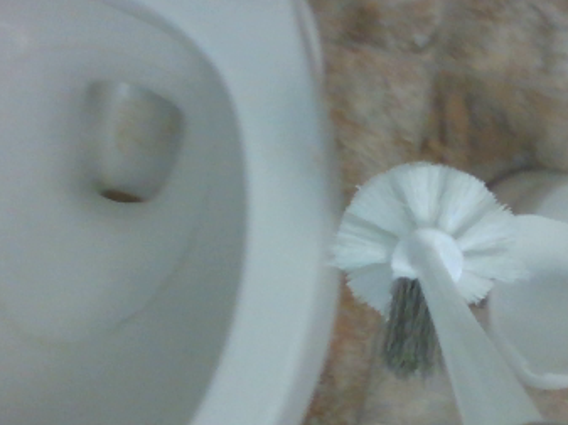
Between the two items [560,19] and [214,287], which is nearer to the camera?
[214,287]

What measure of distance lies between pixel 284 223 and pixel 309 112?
61mm

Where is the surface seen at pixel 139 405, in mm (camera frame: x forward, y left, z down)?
(629, 89, 119)

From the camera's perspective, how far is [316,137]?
0.54 meters

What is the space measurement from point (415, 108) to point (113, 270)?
0.32m

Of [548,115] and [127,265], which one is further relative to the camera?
[548,115]

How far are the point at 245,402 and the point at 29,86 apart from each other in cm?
32.3

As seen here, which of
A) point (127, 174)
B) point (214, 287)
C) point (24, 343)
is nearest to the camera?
point (214, 287)

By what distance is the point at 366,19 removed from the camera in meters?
0.90

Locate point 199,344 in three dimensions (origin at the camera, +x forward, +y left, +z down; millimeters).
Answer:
(595, 49, 77)

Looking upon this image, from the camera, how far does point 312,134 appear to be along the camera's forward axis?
53.7 centimetres

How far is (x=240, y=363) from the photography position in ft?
1.72

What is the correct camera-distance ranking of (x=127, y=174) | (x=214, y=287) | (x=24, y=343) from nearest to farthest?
(x=214, y=287) < (x=24, y=343) < (x=127, y=174)

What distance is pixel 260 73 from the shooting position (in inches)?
21.27

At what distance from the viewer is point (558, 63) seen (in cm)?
89.0

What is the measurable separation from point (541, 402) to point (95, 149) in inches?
16.97

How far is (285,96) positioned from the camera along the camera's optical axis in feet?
1.76

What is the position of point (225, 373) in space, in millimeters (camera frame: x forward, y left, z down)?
(526, 30, 83)

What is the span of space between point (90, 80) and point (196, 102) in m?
0.10

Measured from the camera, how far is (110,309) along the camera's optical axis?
28.33 inches

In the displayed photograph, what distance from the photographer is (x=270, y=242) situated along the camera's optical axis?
0.53 meters

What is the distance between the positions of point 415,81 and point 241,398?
1.479 feet

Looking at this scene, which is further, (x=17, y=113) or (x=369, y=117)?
(x=369, y=117)
